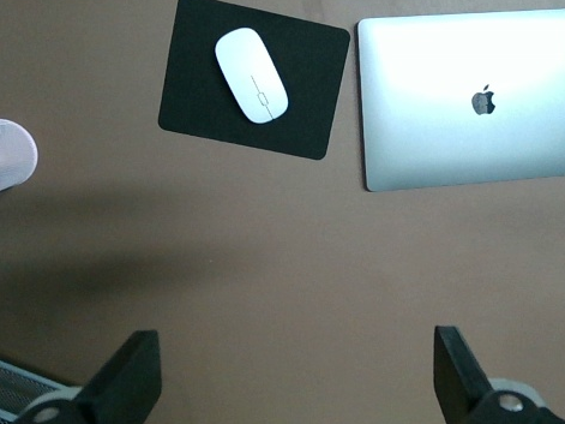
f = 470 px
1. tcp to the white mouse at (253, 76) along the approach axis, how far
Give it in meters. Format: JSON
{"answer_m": 0.388}
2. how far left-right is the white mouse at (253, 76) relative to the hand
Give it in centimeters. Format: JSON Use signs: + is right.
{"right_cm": -7.8}
